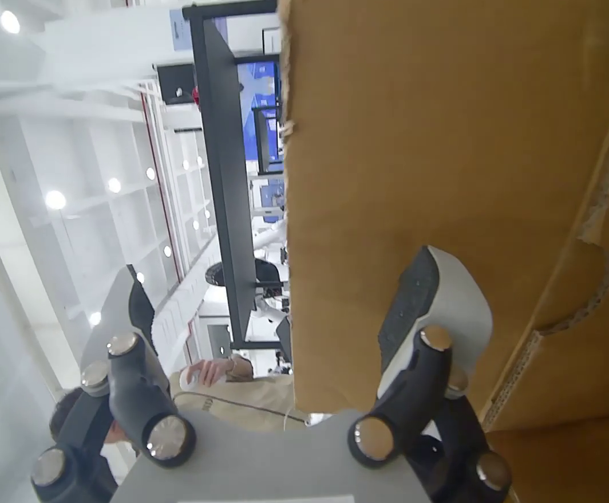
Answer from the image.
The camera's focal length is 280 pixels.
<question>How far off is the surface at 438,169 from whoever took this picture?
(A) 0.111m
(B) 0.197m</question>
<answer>(A)</answer>
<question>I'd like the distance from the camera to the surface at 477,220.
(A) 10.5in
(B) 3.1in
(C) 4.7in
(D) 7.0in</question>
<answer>(C)</answer>
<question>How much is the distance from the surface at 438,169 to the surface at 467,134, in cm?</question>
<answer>1.6cm</answer>
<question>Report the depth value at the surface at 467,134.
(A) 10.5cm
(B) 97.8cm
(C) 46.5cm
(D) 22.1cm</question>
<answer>(A)</answer>
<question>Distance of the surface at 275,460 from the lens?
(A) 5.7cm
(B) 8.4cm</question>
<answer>(A)</answer>
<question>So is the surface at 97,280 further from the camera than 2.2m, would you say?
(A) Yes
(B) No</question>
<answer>(A)</answer>
